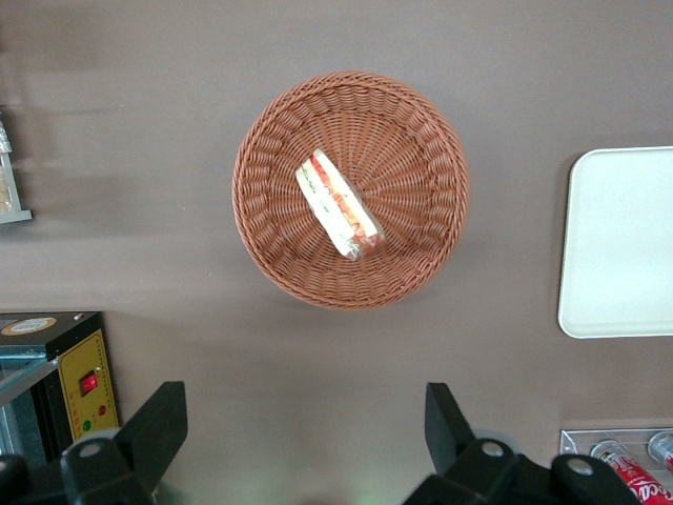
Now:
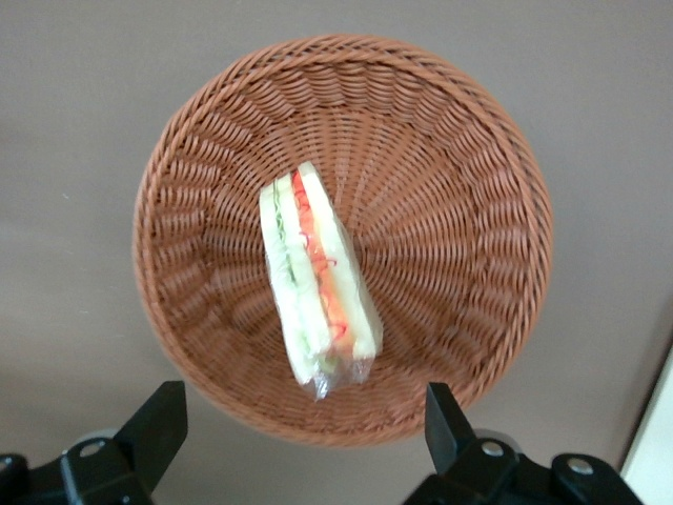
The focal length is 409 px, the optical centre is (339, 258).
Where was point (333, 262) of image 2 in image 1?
[345, 196]
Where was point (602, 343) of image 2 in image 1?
[524, 210]
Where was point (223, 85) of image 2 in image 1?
[263, 120]
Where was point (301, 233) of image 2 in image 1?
[324, 186]
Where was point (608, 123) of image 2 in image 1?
[487, 76]
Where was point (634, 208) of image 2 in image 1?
[518, 122]
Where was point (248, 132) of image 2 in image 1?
[279, 141]
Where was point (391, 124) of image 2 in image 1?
[358, 114]
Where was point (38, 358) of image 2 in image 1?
[191, 309]
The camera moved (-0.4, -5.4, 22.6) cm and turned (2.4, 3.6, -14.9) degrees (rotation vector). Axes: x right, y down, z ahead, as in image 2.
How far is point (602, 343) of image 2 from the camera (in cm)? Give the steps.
Same point in image 1: (524, 210)
Lens distortion: small
Without the rotation = (524, 210) rotated by (-2.4, -3.6, 14.9) degrees = (498, 273)
Disparity in x = 498 - 602 = -104 px
Pixels from centre = 498 - 339 = 159 px
Depth = (focal length * move right - pixels from centre * move ahead) / disparity = (409 * (-0.4) - 159 * 22.6) / (-104) = (-163.6 - 3593.4) / (-104) = -3757 / (-104) = 36.1 cm
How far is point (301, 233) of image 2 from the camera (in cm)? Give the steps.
Same point in image 1: (324, 186)
Lens distortion: small
Without the rotation = (324, 186) rotated by (-2.4, -3.6, 14.9) degrees = (315, 198)
Disparity in y = 198 - 233 = -35 px
Pixels from centre = 198 - 258 = -60 px
Depth = (focal length * move down - pixels from centre * move ahead) / disparity = (409 * (-5.4) - (-60) * 22.6) / (-35) = (-2208.6 - (-1356)) / (-35) = -852.6 / (-35) = 24.4 cm
